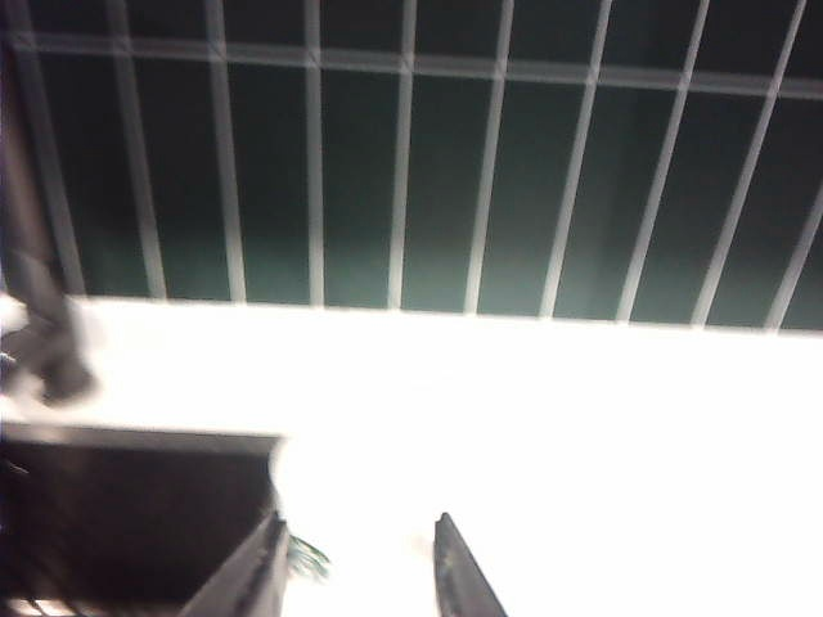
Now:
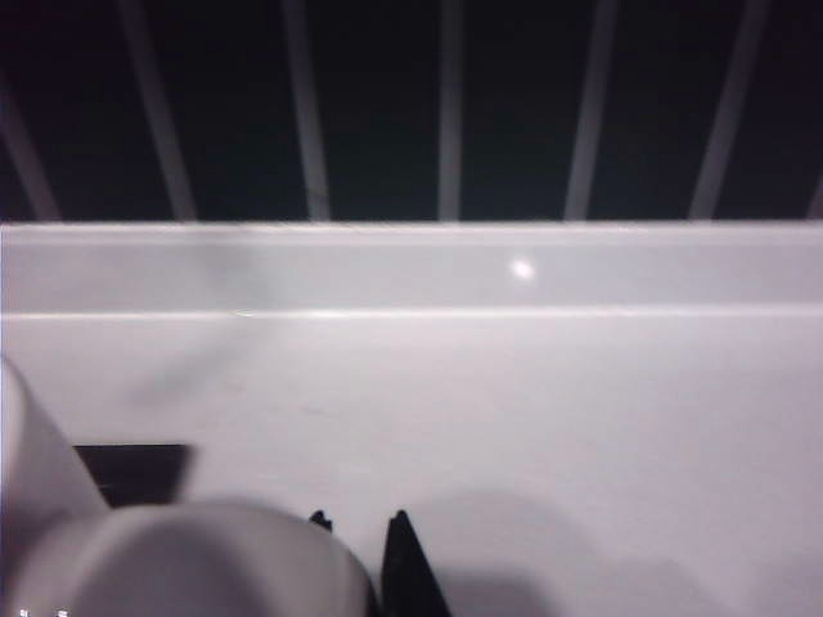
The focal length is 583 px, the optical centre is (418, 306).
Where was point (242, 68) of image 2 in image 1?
[361, 229]
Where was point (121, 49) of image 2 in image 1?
[299, 217]
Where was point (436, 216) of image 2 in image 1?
[462, 310]
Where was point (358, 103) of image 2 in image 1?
[422, 249]
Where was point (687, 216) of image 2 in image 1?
[614, 318]
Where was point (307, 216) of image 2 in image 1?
[386, 307]
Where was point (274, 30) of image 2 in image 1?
[381, 212]
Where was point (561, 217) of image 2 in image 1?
[537, 315]
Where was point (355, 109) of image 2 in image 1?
[420, 252]
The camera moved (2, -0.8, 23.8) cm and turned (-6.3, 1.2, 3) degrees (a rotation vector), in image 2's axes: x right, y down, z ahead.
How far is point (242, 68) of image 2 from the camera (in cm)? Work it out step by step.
Same point in image 1: (361, 229)
Lens distortion: small
With the camera's turn undone = (361, 229) rotated by (6.3, -1.2, -3) degrees = (342, 166)
Parallax in x = 342 - 242 = 100 px
Pixels from centre = 342 - 418 = -76 px
Depth = (focal length · move right - pixels from centre · move ahead) / parallax = (583 · 2 - (-76) · 23.8) / 100 = (1166 - (-1808.8)) / 100 = 2974.8 / 100 = 29.7 cm
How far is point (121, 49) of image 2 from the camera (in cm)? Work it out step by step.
Same point in image 1: (299, 217)
Lens distortion: small
With the camera's turn undone = (299, 217) rotated by (6.3, -1.2, -3) degrees = (277, 156)
Parallax in x = 277 - 121 = 156 px
Pixels from centre = 277 - 418 = -141 px
Depth = (focal length · move right - pixels from centre · move ahead) / parallax = (583 · 2 - (-141) · 23.8) / 156 = (1166 - (-3355.8)) / 156 = 4521.8 / 156 = 29.0 cm
